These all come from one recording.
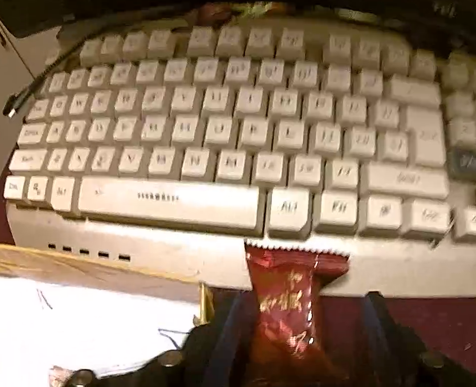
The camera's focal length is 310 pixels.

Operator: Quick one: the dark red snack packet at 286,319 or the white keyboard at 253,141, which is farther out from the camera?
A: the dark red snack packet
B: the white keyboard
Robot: B
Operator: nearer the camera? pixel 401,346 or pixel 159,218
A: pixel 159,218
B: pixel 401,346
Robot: B
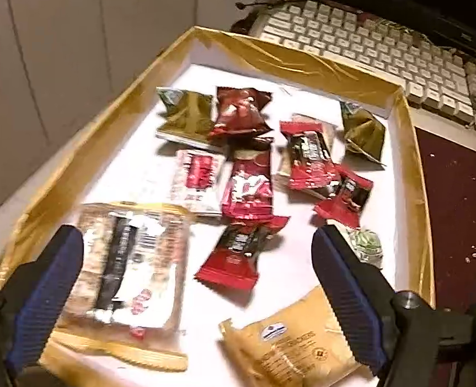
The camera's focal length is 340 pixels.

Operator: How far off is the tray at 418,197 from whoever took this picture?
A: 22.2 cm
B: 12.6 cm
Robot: A
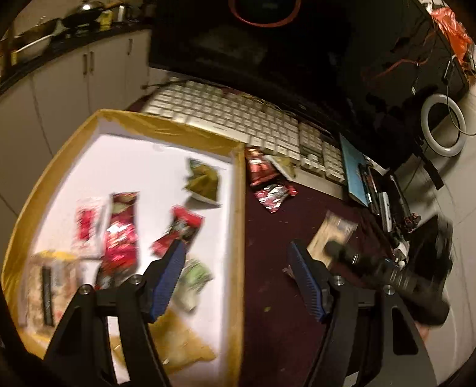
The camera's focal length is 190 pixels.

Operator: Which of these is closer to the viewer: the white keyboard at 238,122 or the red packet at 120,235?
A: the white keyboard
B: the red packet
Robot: B
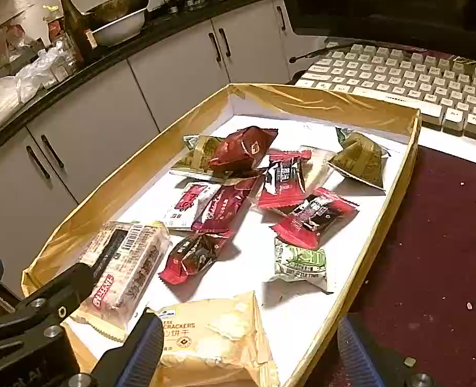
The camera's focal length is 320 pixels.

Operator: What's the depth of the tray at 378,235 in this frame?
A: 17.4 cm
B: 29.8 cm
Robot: A
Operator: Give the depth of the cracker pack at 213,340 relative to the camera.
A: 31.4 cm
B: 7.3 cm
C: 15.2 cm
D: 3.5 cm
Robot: C
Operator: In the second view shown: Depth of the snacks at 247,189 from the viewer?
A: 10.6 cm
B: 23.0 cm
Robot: B
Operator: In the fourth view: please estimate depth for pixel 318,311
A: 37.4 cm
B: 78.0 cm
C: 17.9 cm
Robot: C
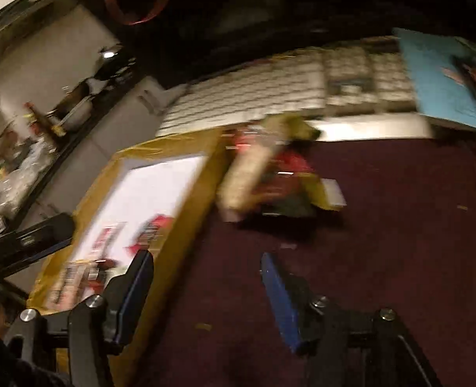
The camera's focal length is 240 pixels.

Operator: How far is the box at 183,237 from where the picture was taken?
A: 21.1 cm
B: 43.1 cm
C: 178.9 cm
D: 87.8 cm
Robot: A
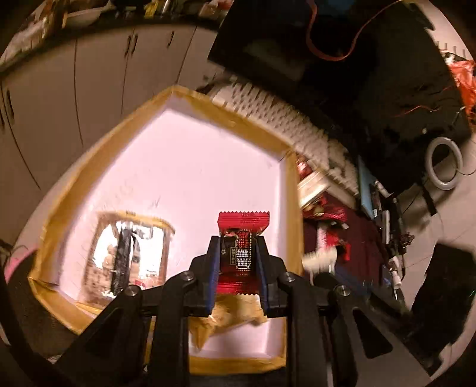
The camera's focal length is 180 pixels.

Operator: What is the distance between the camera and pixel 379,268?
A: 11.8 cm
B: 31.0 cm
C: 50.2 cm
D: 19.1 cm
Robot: B
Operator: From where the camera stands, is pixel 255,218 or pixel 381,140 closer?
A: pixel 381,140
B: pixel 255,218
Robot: B
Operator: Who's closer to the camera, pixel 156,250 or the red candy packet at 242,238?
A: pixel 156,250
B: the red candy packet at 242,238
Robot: B
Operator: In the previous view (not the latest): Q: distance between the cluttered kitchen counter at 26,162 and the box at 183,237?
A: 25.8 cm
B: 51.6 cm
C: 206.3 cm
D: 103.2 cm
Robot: D
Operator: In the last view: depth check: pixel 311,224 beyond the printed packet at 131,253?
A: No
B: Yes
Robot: B
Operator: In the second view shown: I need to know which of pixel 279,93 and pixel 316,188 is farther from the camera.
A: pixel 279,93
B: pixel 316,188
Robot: A
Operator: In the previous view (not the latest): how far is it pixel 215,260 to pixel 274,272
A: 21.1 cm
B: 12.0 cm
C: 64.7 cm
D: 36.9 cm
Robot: B
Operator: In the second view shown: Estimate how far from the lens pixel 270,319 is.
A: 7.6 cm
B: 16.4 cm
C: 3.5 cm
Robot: B
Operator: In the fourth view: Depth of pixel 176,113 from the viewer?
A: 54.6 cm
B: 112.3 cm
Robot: B
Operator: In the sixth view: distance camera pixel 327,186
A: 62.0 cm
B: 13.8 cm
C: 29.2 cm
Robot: C
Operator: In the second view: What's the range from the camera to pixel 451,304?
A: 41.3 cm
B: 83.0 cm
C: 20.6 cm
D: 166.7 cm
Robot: C
